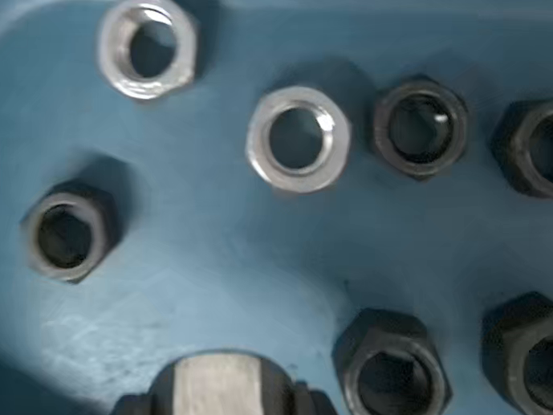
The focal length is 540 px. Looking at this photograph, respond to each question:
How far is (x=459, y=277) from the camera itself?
0.144 m

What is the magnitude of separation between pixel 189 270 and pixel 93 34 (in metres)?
0.063

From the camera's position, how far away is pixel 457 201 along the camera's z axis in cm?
14.0

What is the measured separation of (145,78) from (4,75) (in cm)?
4.1

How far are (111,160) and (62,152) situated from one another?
1.3 centimetres

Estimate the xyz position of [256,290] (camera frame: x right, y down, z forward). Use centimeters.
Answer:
(-0.6, 1.9, 14.4)

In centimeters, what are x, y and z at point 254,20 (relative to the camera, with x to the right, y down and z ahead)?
(-0.6, -4.5, 13.2)

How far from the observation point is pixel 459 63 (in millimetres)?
134

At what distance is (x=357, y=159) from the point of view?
0.454ft

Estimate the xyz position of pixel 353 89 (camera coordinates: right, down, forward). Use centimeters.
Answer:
(1.9, -2.8, 13.5)

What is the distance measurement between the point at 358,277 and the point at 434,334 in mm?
23

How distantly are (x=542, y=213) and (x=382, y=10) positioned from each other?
0.199 feet

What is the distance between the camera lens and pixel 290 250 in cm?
14.2

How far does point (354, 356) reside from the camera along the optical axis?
5.31 inches

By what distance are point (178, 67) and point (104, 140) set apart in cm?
2.9

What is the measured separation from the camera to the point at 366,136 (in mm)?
137

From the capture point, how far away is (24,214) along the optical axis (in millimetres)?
140

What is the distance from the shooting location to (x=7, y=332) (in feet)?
0.477
